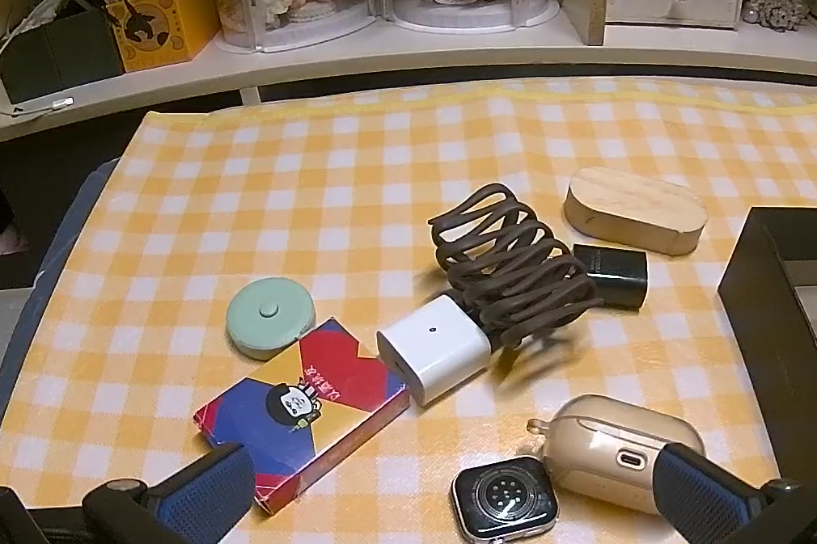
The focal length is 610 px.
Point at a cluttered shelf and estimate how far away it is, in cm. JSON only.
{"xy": [456, 57], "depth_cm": 54.5}
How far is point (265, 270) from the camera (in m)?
0.36
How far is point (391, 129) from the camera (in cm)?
44.3
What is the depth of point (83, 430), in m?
0.28
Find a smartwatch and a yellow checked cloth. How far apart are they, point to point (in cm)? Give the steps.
Smartwatch: pixel (505, 499), depth ≈ 26.4 cm
Yellow checked cloth: pixel (311, 170), depth ≈ 41.6 cm
Difference across the image ≈ 22.3 cm
Depth difference = 41.6 − 26.4 = 15.2 cm
Distance = √(difference across the image² + depth difference²) = √(22.3² + 15.2²) = 27.0 cm
